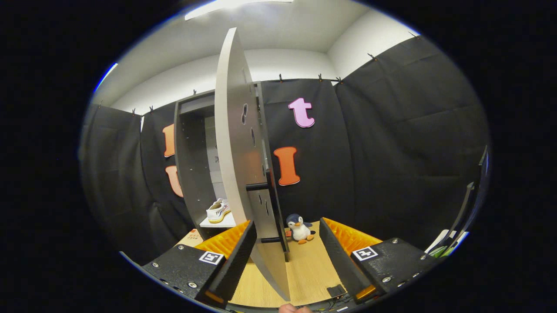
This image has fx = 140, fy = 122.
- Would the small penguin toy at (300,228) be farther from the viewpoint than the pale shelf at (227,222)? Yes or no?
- yes
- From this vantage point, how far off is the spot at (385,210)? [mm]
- 800 mm
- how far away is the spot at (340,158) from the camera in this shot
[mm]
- 1084 mm
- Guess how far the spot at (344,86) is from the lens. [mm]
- 1040 mm
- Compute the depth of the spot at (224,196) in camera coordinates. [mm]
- 760 mm
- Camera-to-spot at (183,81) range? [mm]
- 1053 mm
